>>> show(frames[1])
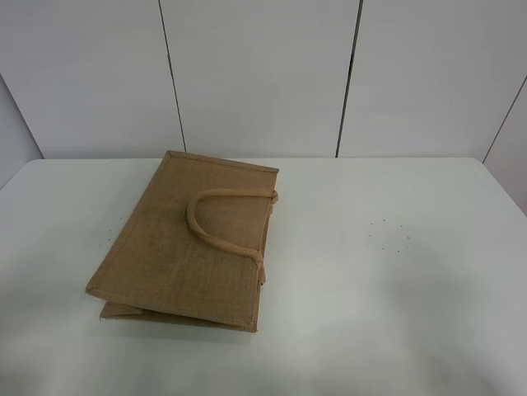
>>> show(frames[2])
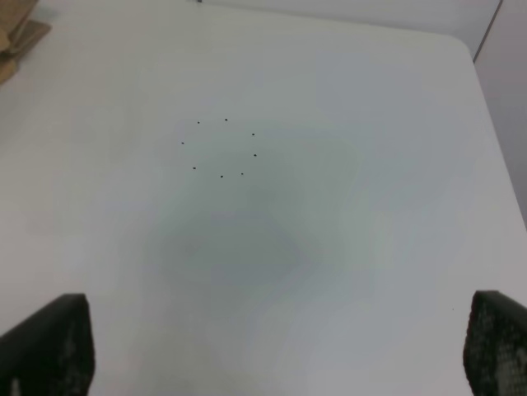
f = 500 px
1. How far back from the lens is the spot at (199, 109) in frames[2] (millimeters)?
566
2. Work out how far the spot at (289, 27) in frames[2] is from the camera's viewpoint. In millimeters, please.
693
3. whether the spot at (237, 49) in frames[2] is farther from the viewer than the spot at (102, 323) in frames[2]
yes
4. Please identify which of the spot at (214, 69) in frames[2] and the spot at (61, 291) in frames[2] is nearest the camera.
spot at (61, 291) in frames[2]
